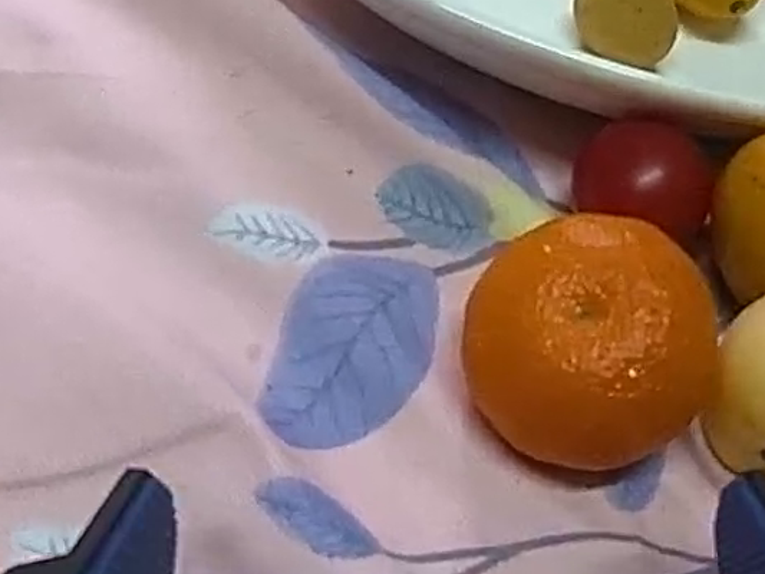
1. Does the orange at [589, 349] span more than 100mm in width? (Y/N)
N
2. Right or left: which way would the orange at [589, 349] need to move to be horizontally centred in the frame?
left
